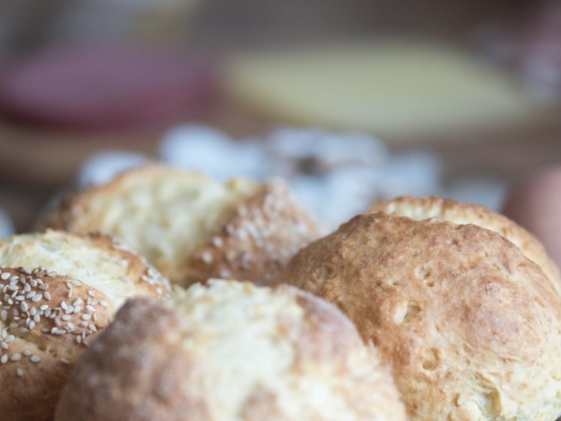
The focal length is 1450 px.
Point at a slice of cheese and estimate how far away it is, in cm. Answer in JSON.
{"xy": [377, 89], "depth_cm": 70.2}
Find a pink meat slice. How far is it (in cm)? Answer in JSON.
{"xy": [102, 88], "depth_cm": 67.5}
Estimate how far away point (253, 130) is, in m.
0.653
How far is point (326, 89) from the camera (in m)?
0.704
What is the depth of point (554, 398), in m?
0.373
